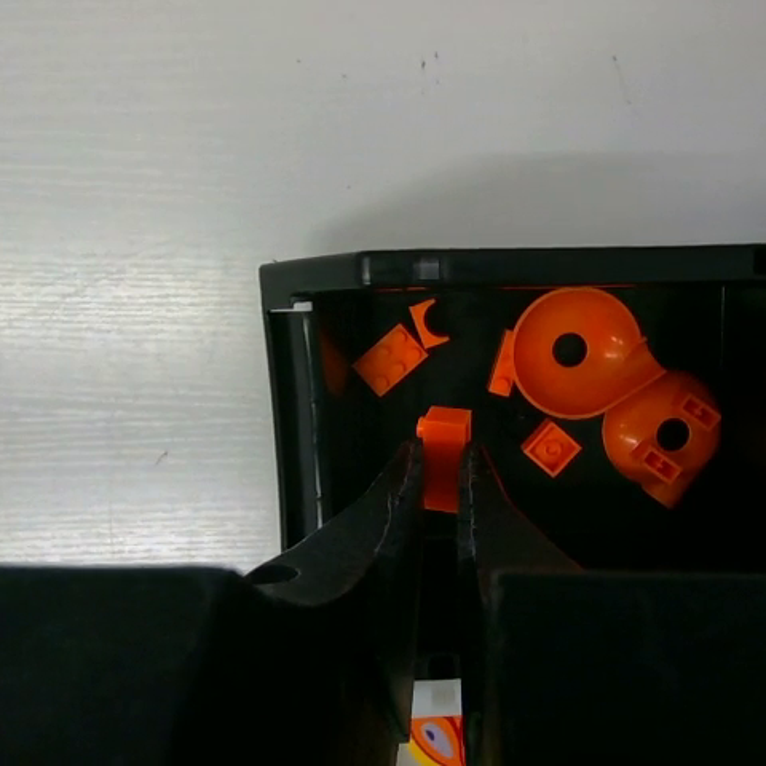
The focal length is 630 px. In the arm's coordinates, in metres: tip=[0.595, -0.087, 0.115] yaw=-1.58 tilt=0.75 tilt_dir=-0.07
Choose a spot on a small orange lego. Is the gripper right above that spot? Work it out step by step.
Small orange lego: pixel (444, 430)
Where the gripper would land: (443, 457)
Error right in the image: about 0.001 m
Error up in the image: about 0.007 m
Image right, in the arm's axes = (cos(yaw), sin(yaw)) = (cos(-1.58), sin(-1.58)) = (-0.009, -1.000)
Image up, in the arm's axes = (-sin(yaw), cos(yaw)) = (1.000, -0.009)
Move = error right * image right + error up * image up = 0.001 * (-0.009, -1.000) + 0.007 * (1.000, -0.009) = (0.007, -0.001) m
Target = tip + move = (0.595, -0.087) + (0.007, -0.001) = (0.602, -0.088) m
Distance to move = sqrt(0.007^2 + (-0.001)^2) = 0.007 m
Lined up (within 0.02 m)? 0.007 < 0.02, so yes
